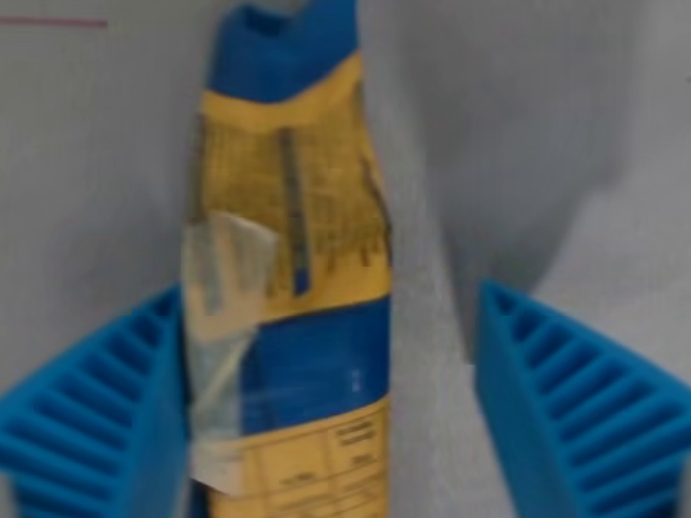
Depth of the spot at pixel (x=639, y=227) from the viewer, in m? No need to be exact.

0.20 metres

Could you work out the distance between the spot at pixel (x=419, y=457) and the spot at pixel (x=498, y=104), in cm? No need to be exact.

8 centimetres

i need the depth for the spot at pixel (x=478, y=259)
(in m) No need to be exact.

0.20 metres

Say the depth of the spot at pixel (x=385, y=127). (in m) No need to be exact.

0.19 metres

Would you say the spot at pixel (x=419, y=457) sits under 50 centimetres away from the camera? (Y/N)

Y

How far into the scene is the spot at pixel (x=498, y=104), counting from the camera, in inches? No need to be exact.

7 inches

